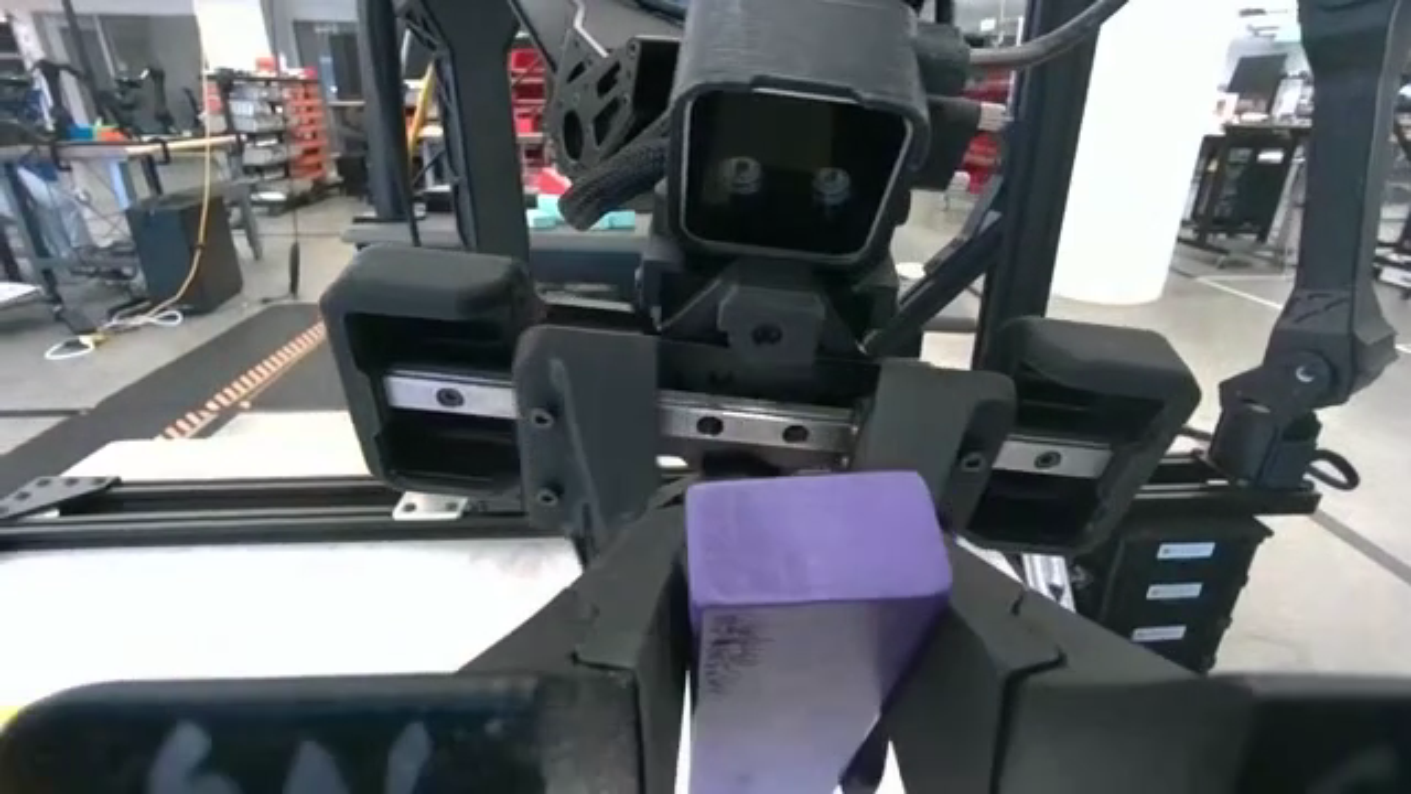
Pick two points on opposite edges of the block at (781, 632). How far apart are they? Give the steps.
Actual size ≈ 2.4 cm
Edges: (694, 633), (925, 631)
Apparent size = √((925 - 694)² + (633 - 631)²) = 231 px
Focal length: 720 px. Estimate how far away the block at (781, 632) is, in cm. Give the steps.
Depth = focal length · actual size / apparent size = 720 · 2.4 / 231 = 7.5 cm
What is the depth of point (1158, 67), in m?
3.39
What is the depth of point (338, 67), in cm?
450.8
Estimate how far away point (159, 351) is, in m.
3.27
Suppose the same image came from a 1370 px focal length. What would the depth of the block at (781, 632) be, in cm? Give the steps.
Depth = focal length · actual size / apparent size = 1370 · 2.4 / 231 = 14.2 cm
